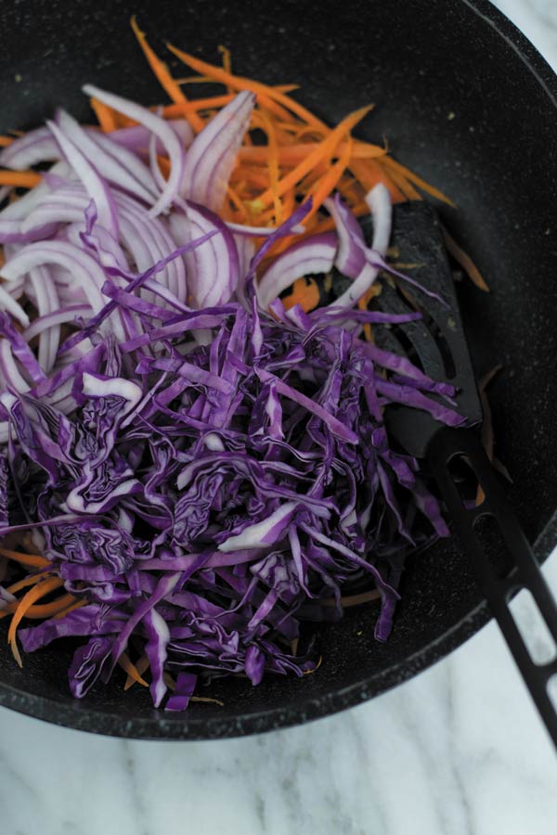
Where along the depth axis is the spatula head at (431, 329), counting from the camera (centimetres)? Around 51.8 cm.
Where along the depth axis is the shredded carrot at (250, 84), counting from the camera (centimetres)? Around 55.2 cm.
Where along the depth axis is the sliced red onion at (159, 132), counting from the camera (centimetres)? Around 54.3 cm.
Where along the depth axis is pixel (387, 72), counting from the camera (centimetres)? Around 54.9 cm.
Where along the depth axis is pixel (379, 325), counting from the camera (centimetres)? Around 51.9 cm.
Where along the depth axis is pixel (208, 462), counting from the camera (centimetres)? Around 46.6 cm.
